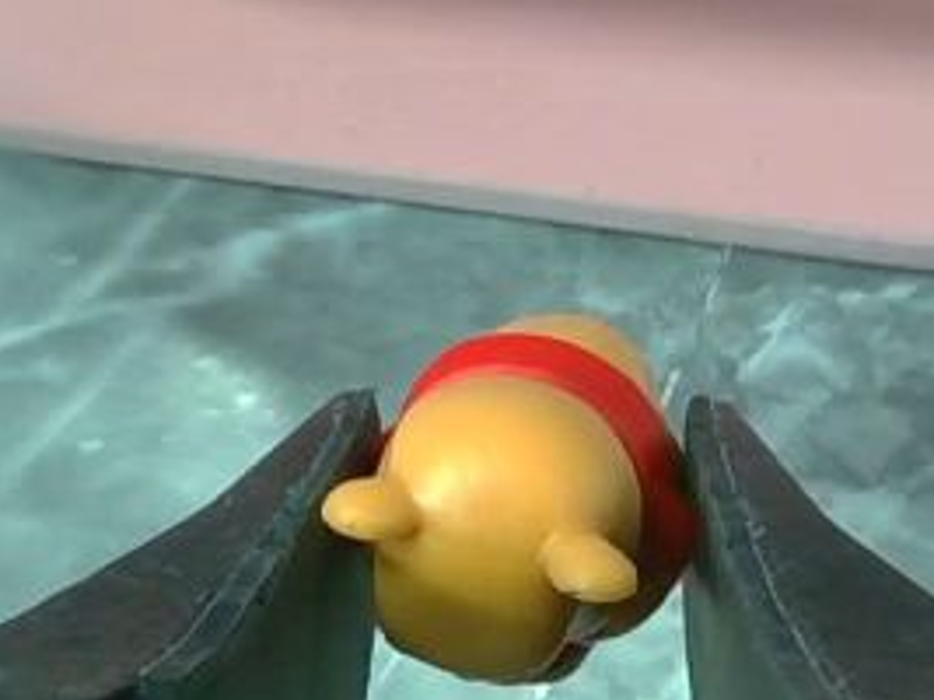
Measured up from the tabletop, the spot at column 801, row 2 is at 2.9 cm.
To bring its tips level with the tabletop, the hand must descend 17.0 cm.
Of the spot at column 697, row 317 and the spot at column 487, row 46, the spot at column 697, row 317 is lower.
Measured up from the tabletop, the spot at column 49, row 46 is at 2.8 cm.
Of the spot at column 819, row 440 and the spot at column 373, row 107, the spot at column 819, row 440 is lower.
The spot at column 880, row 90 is 2.9 cm above the tabletop.
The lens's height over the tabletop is 31.5 cm.
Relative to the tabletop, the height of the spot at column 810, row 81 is 2.9 cm.
